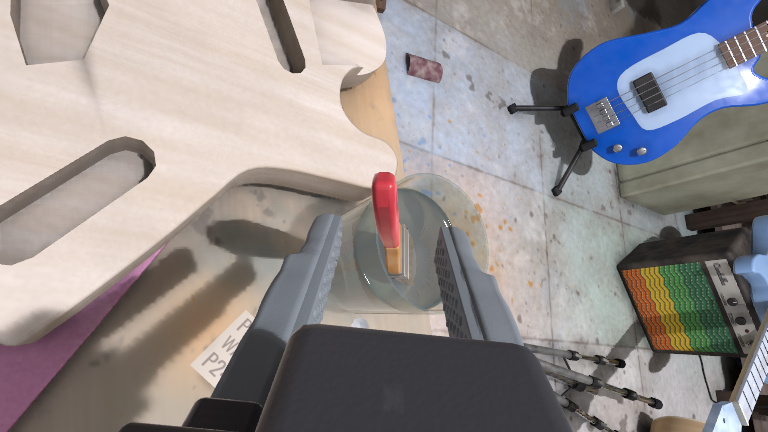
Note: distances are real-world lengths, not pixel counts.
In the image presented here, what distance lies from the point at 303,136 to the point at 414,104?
684 millimetres

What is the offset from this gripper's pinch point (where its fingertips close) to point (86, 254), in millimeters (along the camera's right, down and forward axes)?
(-161, 11, 42)

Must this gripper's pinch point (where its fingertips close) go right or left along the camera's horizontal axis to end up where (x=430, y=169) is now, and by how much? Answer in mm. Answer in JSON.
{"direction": "right", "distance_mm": 106}

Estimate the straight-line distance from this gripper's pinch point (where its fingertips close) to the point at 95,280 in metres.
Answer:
0.163

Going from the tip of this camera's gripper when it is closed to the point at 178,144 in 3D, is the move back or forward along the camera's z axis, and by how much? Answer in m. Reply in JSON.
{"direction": "forward", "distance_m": 0.079}

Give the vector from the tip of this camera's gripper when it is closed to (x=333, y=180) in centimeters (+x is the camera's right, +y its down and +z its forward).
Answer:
(-4.1, -3.7, 13.6)

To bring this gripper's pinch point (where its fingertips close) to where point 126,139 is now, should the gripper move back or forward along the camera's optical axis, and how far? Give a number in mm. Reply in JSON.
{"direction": "forward", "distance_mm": 69}

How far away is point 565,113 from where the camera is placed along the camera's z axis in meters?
1.072

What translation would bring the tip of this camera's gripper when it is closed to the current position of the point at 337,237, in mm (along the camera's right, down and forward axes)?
(-20, -1, -16)

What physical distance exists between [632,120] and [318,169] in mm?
1034

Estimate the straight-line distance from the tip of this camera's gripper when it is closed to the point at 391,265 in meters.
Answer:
0.107

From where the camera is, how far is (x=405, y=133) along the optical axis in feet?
2.948

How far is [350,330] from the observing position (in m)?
0.049

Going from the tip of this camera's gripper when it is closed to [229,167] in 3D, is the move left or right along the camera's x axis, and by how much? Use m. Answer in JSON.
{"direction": "left", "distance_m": 0.105}

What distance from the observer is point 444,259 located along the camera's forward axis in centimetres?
14.4

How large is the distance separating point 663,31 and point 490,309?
3.736 ft

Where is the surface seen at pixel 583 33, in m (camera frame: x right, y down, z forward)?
(0.751, -0.687, 1.483)

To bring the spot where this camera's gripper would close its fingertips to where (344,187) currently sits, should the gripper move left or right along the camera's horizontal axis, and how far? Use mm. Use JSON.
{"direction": "left", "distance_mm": 34}

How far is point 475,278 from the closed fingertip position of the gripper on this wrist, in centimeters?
5.1

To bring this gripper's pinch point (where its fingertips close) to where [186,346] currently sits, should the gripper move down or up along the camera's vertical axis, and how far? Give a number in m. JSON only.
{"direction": "down", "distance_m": 0.080}
